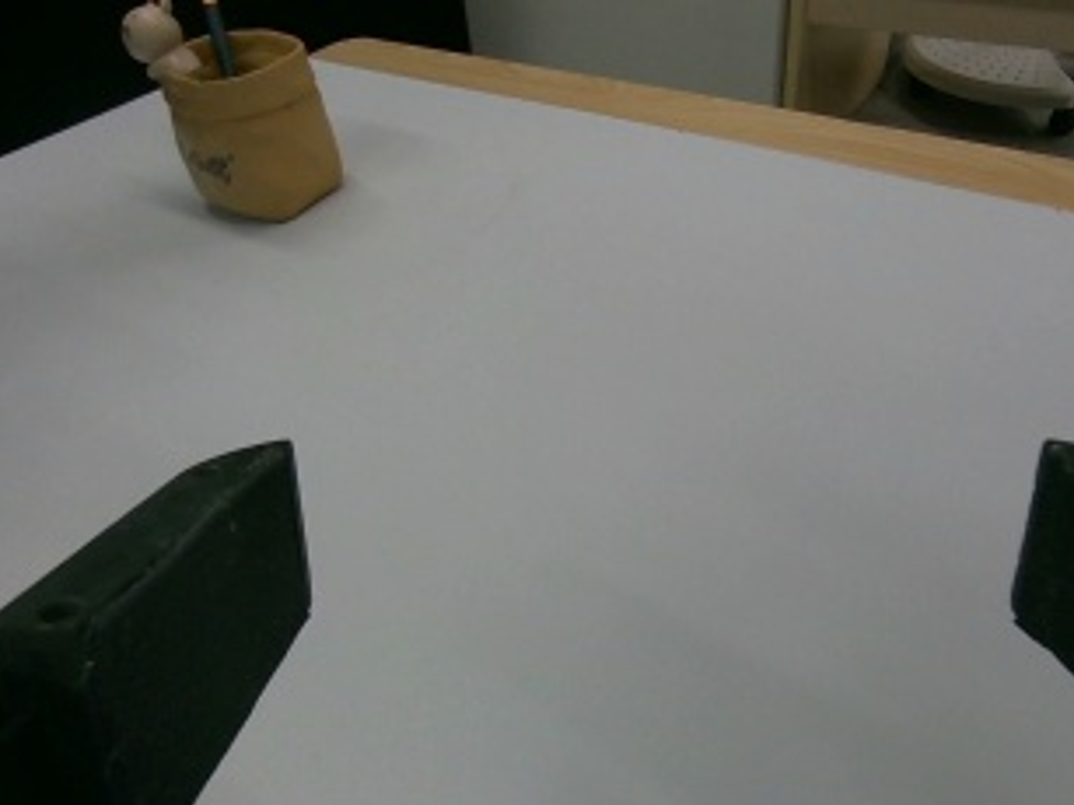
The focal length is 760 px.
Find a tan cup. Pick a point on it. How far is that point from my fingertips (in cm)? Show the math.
Where the fingertips would meet: pixel (650, 463), depth ≈ 11.2 cm
Tan cup: pixel (260, 148), depth ≈ 38.1 cm
Ahead = object depth - fingertip depth = 38.1 - 11.2 = 26.9 cm
Right of the fingertips ≈ -17.4 cm
Down from the fingertips ≈ -14.3 cm
Straight-line distance = sqrt(ahead^2 + right^2 + down^2) = sqrt(26.9^2 + (-17.4)^2 + (-14.3)^2) = 35.1 cm
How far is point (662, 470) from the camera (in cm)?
25.7
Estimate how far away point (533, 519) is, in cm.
24.7
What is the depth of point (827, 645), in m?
0.206
